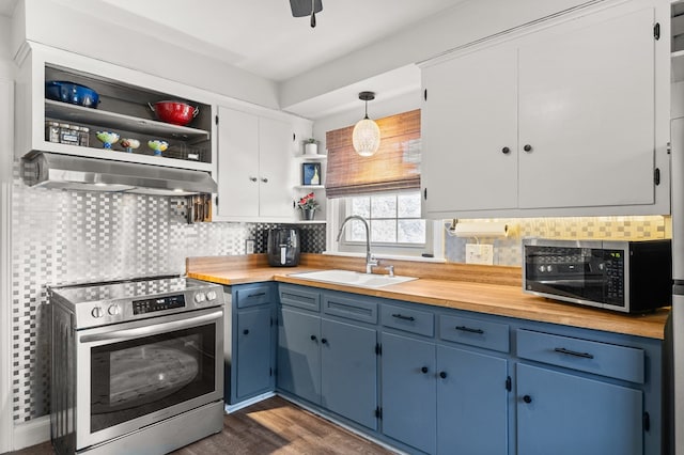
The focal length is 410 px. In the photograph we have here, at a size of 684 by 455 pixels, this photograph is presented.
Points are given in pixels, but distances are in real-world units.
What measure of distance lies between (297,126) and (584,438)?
9.75ft

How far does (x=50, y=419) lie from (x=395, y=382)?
6.72ft

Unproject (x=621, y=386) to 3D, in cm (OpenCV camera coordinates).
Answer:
(103, 59, 150)

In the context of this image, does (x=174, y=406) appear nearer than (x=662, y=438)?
No

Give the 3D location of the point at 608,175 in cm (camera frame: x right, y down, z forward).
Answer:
(119, -23, 181)

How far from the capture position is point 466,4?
223 centimetres

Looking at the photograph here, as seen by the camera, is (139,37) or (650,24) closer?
(650,24)

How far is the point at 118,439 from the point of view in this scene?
212cm

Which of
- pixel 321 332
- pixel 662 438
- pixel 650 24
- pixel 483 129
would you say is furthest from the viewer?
pixel 321 332

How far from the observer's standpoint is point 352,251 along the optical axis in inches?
137

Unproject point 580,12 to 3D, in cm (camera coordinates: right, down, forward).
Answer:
(111, -100, 188)

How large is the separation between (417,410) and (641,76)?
74.2 inches

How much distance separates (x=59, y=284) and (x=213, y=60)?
183cm

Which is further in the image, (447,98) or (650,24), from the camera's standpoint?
(447,98)

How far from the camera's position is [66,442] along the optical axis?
2109 mm

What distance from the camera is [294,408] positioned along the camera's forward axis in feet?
9.20

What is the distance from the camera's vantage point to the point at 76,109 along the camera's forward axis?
92.1 inches

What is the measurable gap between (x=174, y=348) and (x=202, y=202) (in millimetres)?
1090

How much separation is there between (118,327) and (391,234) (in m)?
1.98

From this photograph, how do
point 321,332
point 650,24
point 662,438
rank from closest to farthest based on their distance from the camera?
point 662,438 < point 650,24 < point 321,332

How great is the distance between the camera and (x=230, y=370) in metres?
2.74

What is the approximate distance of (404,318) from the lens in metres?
2.17

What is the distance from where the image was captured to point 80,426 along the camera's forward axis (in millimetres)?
2010
